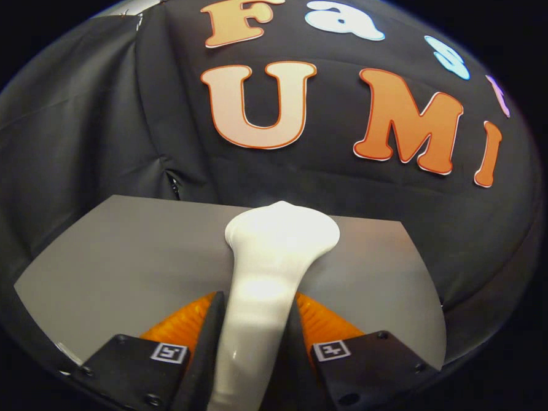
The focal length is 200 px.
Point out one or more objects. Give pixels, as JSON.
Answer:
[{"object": "glossy white plastic garment steamer", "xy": [263, 281]}]

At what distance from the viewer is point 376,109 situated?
0.449 metres

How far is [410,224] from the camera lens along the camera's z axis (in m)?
0.621

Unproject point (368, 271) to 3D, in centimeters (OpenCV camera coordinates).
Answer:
(9.7, 7.3, 17.5)

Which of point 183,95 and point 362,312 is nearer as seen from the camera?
point 362,312

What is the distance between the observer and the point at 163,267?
16.7 cm

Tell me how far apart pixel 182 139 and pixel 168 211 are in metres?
0.463

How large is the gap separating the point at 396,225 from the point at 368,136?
14.39 inches

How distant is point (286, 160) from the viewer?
60.2cm

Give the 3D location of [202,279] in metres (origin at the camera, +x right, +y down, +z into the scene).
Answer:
(-0.062, 0.075, 0.159)

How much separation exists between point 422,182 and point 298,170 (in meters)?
0.429

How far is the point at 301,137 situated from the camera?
54.8cm

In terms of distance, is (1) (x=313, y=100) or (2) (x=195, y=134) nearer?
(1) (x=313, y=100)

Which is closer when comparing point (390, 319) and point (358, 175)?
point (390, 319)

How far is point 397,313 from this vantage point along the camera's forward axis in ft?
0.410

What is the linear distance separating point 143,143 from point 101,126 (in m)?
0.181

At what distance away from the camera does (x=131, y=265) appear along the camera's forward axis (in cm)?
16.3

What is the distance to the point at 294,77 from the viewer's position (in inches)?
17.21
